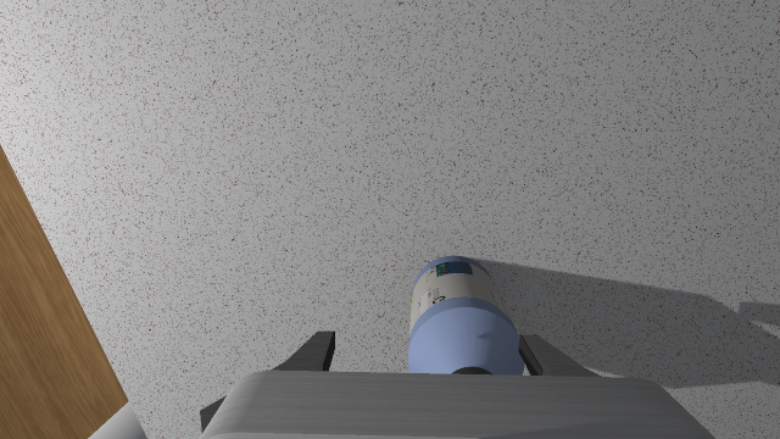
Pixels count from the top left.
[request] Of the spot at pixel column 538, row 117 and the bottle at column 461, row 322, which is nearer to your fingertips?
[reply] The bottle at column 461, row 322.
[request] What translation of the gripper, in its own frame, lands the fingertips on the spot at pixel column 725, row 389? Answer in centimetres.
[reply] 25.1 cm right, 11.2 cm down, 12.9 cm forward.
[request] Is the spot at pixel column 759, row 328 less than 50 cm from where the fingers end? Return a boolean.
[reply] True
